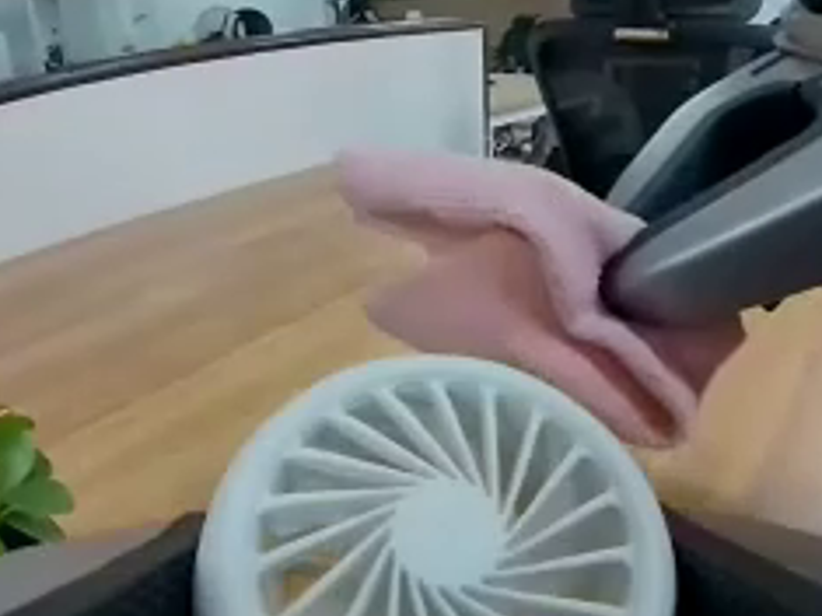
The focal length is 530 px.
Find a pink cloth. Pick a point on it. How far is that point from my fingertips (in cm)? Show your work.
Where the fingertips would meet: pixel (455, 503), depth ≈ 11.0 cm
Pink cloth: pixel (519, 246), depth ≈ 13.7 cm
Forward = object depth - fingertip depth = 13.7 - 11.0 = 2.7 cm
Right of the fingertips ≈ 1.8 cm
Down from the fingertips ≈ -5.7 cm
Total distance = √(forward² + right² + down²) = √(2.7² + 1.8² + (-5.7)²) = 6.6 cm
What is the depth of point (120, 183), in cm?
76.9
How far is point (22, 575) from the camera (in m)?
0.066
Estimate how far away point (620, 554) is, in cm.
8.1
